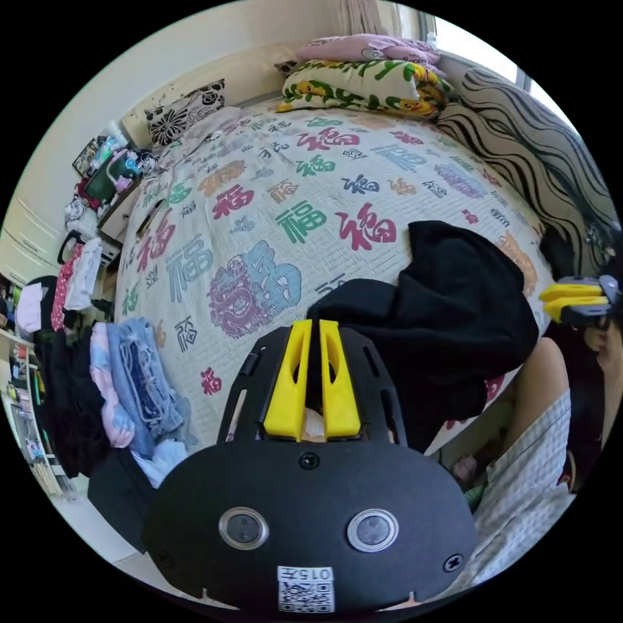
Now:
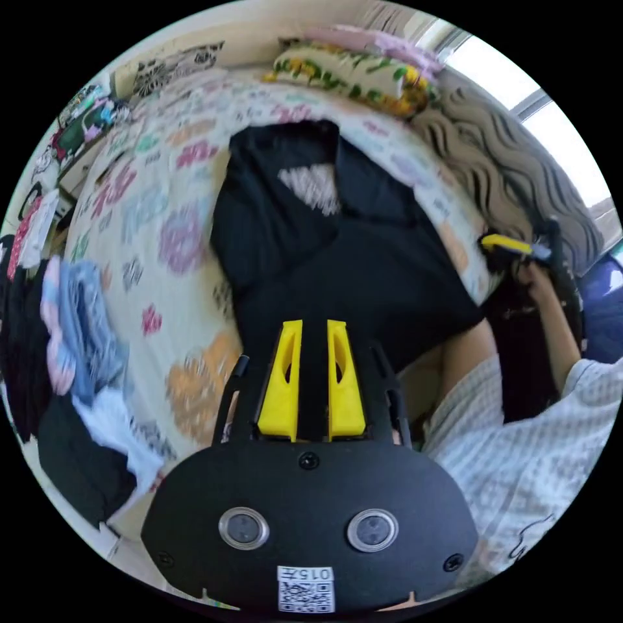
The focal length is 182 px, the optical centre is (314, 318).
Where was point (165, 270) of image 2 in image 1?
[220, 331]
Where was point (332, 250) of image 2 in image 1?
[397, 297]
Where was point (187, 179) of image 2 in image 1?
[228, 231]
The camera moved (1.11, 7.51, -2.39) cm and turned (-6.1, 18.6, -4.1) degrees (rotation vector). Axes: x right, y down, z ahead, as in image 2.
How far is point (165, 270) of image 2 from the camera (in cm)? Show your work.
Match in image 1: (220, 331)
Lens distortion: too large to triangulate
Estimated depth ≈ 29.0 cm
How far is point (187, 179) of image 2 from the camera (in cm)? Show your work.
Match in image 1: (228, 231)
Lens distortion: too large to triangulate
Estimated depth ≈ 31.7 cm
